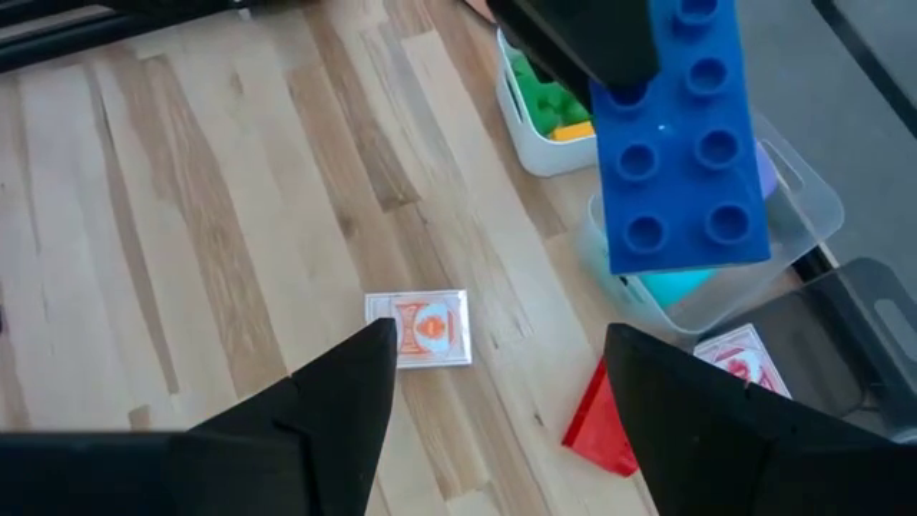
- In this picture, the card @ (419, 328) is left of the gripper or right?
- Left for the card @ (419, 328).
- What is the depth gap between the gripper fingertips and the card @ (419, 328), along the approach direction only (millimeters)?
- 266 millimeters forward.
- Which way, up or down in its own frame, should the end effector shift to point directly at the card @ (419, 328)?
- Move the gripper down.
